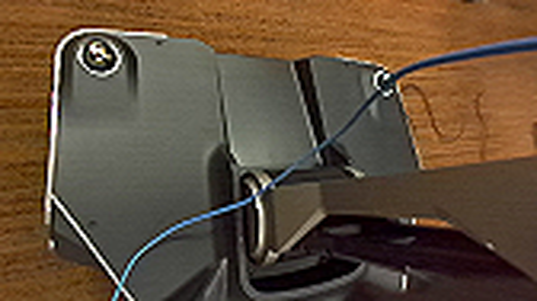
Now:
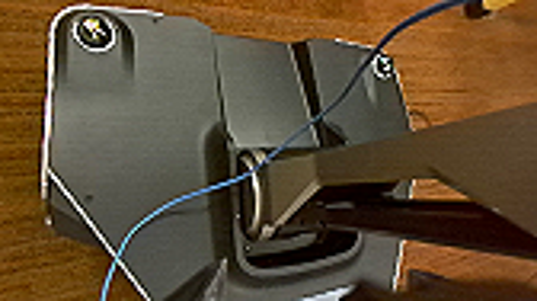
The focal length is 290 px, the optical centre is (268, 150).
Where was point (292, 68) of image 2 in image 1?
[295, 89]
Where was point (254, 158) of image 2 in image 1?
[257, 180]
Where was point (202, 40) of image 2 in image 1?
[206, 61]
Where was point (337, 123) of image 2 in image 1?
[340, 142]
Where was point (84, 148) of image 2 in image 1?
[88, 173]
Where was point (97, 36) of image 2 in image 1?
[101, 59]
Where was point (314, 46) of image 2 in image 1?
[317, 65]
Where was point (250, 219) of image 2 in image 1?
[254, 244]
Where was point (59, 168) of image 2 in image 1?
[62, 193]
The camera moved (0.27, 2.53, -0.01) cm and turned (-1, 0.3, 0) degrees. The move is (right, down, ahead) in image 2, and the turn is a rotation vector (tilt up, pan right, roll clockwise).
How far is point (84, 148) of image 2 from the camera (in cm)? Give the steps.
In image 1: (88, 173)
Lens distortion: small
Corrected for the turn = (88, 173) rotated by (1, -0.3, 0) degrees = (86, 168)
Shift in y = 168 - 148 = 20 px
Pixels from centre = 168 - 150 = 18 px
Depth = (focal length · move down - pixels from centre · move ahead) / shift = (290 · 2.53 - 18 · (-0.01)) / 20 = (733.7 - (-0.18)) / 20 = 733.88 / 20 = 36.7 cm
